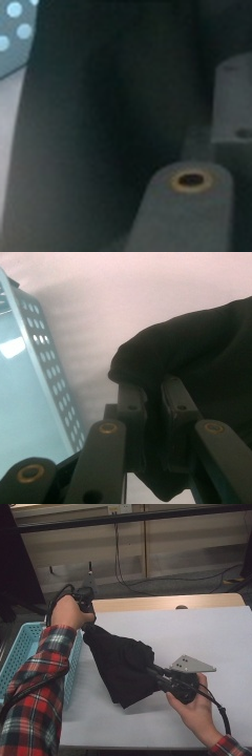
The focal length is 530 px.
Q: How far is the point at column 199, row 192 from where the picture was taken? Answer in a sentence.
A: Along the camera's viewing axis, the point at column 199, row 192 is 0.070 metres out.
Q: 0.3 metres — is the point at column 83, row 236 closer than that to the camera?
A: yes
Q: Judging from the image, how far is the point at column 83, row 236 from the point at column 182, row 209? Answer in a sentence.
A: Taking depth into account, the point at column 83, row 236 and the point at column 182, row 209 are 0.095 metres apart.
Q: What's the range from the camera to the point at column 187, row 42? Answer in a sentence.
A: The range from the camera to the point at column 187, row 42 is 0.150 metres.
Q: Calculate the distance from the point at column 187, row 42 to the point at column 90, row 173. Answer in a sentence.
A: Taking depth into account, the point at column 187, row 42 and the point at column 90, row 173 are 0.046 metres apart.
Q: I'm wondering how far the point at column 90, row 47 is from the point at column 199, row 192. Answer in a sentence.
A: The segment joining the point at column 199, row 192 and the point at column 90, row 47 has a length of 0.094 metres.
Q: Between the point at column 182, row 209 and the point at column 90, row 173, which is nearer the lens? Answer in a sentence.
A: Weighing the point at column 90, row 173 against the point at column 182, row 209 for camera distance, the nearer is the point at column 182, row 209.
